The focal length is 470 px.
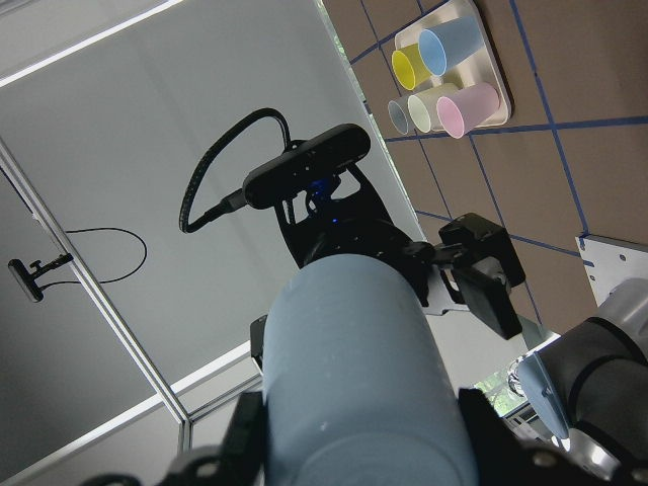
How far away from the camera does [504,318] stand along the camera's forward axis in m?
0.173

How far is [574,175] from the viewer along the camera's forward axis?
72.8 centimetres

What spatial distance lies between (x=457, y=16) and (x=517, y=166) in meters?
0.279

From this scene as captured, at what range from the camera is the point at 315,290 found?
165 mm

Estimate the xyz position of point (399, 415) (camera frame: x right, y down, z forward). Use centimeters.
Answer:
(1.8, 4.1, 11.3)

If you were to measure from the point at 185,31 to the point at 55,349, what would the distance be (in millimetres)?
1573

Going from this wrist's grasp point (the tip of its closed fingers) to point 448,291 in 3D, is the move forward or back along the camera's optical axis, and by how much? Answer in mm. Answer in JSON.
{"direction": "forward", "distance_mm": 74}

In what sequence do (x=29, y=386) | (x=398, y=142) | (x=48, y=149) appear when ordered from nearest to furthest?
1. (x=398, y=142)
2. (x=48, y=149)
3. (x=29, y=386)

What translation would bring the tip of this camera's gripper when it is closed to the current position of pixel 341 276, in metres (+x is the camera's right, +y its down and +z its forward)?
(-0.006, -0.046, 0.007)

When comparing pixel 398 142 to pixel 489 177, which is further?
pixel 398 142

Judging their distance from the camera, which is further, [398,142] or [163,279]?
[163,279]

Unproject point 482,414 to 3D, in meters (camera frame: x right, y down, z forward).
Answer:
(0.044, 0.049, 0.134)

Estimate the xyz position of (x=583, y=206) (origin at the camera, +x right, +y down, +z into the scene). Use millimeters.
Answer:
(408, -59, 744)

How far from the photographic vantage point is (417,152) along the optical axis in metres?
1.216

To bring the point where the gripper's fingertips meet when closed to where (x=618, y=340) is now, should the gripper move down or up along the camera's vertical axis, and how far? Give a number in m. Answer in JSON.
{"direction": "down", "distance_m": 0.075}

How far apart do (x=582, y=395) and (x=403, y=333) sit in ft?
1.817

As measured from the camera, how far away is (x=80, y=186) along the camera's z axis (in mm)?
2101

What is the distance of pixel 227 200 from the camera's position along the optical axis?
32.5 cm

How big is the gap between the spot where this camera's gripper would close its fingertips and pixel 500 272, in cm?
9.7

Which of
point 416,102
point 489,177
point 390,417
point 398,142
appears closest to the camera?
point 390,417

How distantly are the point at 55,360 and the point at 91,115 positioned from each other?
3.782 feet

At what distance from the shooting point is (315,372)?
129mm

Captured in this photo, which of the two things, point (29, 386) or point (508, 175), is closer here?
point (508, 175)

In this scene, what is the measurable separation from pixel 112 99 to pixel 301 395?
2231mm

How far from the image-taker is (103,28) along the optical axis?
197.0cm

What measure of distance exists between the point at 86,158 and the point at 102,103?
25.0 centimetres

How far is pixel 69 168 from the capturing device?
2.075 meters
